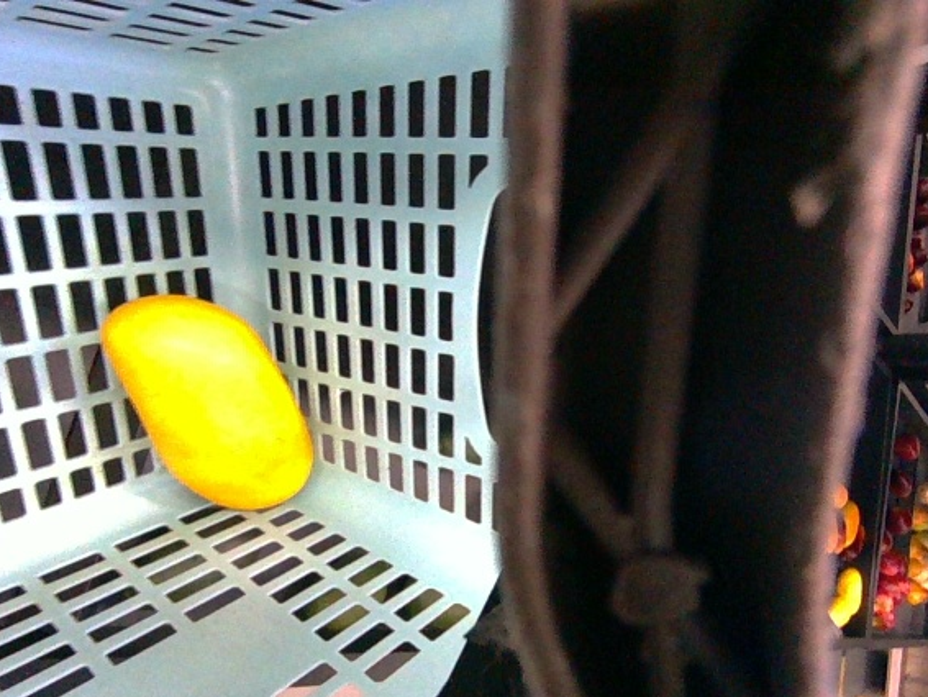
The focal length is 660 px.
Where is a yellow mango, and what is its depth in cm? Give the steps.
Location: (209, 402)
Opposite edges: (147, 433), (278, 365)
Size in the image = sqrt((278 - 147)**2 + (433 - 365)**2) = 148 px
True size ~ 5.8 cm
Depth = focal length * true size / size in the image = 660 * 5.8 / 148 = 25.9 cm
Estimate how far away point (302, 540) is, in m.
0.290
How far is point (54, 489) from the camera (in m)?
0.284
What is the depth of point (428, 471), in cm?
29.8
